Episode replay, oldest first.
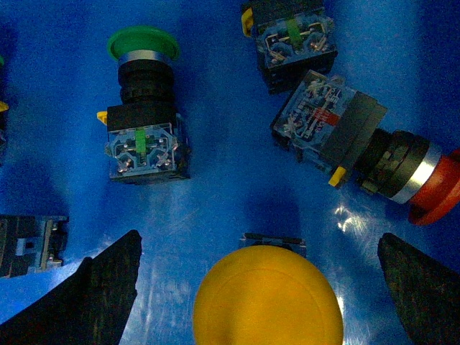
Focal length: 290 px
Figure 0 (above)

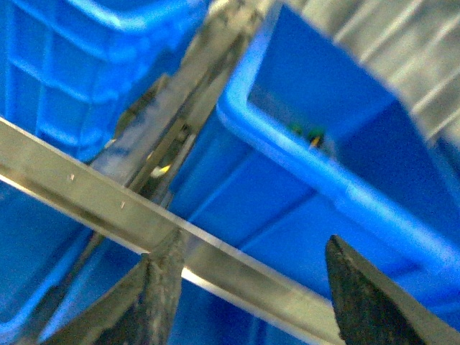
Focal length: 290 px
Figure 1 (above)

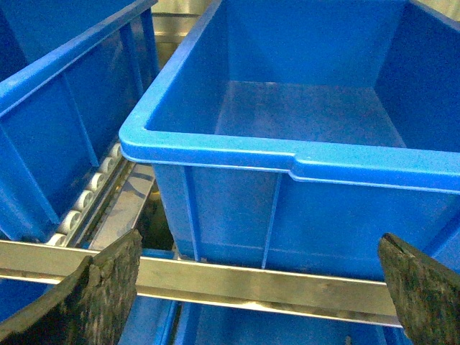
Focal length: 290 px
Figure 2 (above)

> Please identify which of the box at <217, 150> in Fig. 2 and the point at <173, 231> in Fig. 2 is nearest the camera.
the box at <217, 150> in Fig. 2
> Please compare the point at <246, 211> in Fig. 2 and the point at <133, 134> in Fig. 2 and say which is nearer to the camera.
the point at <133, 134> in Fig. 2
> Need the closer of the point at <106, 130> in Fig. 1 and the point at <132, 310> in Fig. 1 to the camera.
the point at <132, 310> in Fig. 1
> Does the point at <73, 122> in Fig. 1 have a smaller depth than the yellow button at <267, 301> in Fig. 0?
no
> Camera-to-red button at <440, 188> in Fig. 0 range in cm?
10.9 centimeters
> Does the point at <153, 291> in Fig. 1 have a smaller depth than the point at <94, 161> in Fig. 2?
yes
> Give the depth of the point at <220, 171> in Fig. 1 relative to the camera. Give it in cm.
26.0 centimeters
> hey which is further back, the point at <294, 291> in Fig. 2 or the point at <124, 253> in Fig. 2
the point at <294, 291> in Fig. 2
